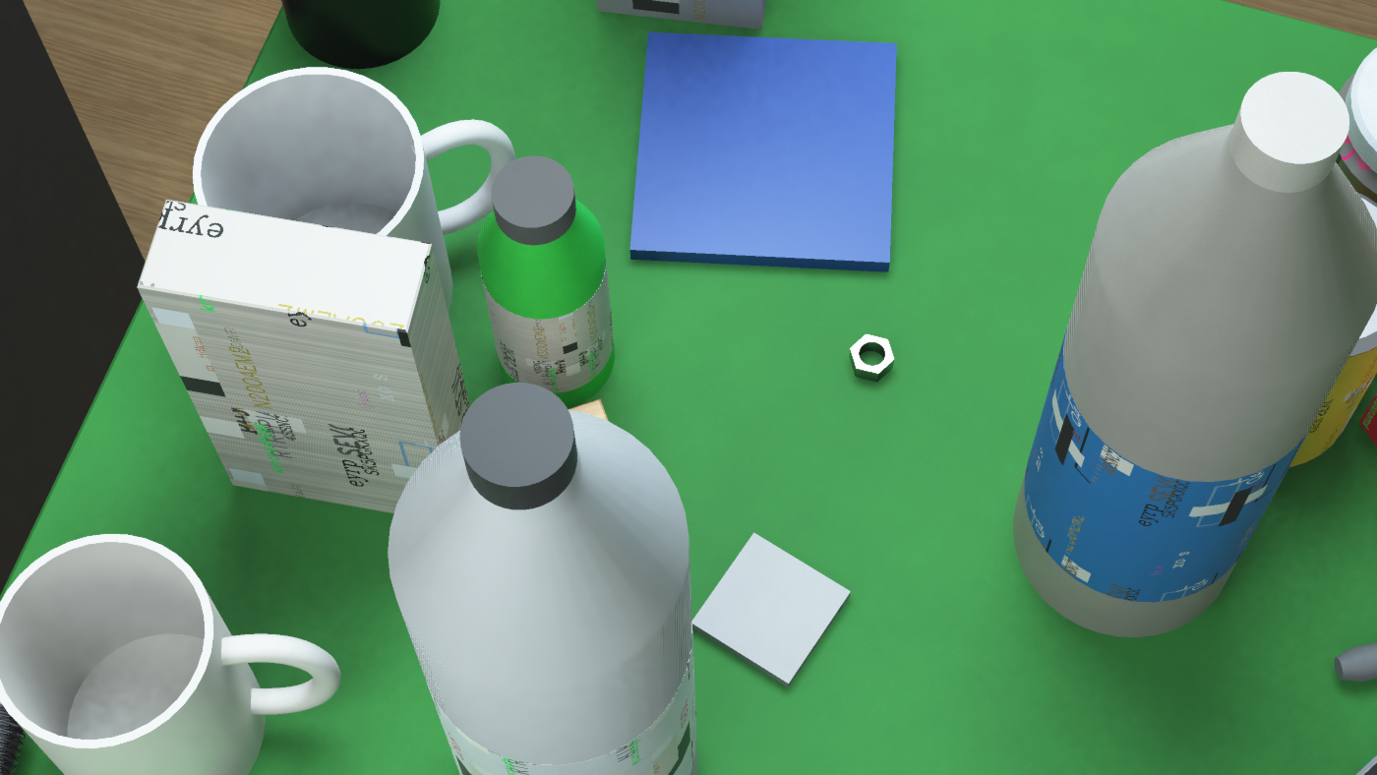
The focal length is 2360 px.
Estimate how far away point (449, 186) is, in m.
1.009
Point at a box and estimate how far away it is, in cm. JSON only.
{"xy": [307, 350], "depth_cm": 81.5}
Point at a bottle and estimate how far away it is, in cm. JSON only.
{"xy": [549, 593], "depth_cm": 64.9}
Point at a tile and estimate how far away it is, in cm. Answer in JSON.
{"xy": [765, 152], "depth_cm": 100.4}
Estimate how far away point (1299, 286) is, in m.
0.689
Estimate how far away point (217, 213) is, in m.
0.806
